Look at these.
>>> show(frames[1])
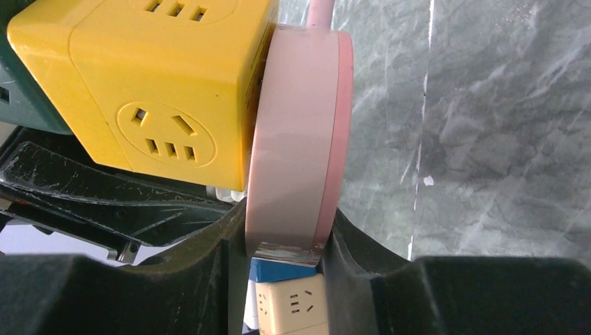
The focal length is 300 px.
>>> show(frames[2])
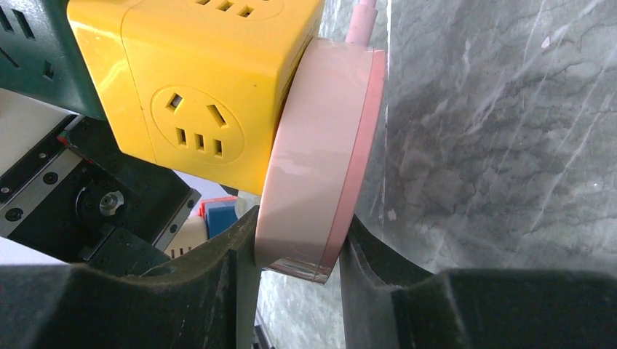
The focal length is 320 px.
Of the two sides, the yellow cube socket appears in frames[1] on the left.
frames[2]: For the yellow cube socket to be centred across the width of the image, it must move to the right.
